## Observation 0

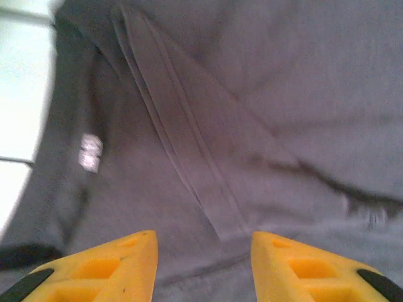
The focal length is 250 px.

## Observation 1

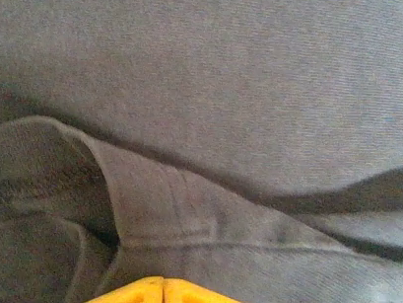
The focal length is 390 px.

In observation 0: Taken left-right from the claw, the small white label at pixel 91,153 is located 79 millimetres to the left.
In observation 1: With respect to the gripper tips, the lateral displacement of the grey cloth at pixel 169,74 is 2 millimetres to the right.
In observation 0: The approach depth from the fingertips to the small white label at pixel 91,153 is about 88 millimetres.
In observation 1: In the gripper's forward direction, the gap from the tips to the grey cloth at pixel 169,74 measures 50 millimetres.
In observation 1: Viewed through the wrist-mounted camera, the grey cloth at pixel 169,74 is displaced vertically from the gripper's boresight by 41 millimetres up.
